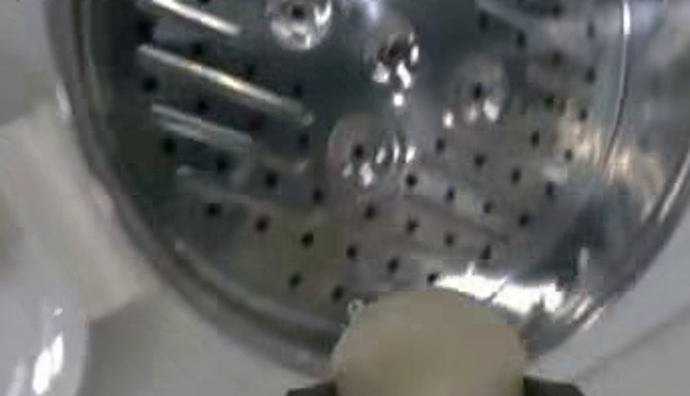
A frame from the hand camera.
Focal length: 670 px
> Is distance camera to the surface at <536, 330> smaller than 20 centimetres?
No.
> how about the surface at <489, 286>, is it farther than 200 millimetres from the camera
Yes.
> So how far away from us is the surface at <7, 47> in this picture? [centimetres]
44 centimetres from the camera.
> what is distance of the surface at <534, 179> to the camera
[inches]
Maybe 15 inches.
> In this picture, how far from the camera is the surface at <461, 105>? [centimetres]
36 centimetres, roughly.
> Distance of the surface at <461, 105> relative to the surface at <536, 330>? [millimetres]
Roughly 127 millimetres in a straight line.
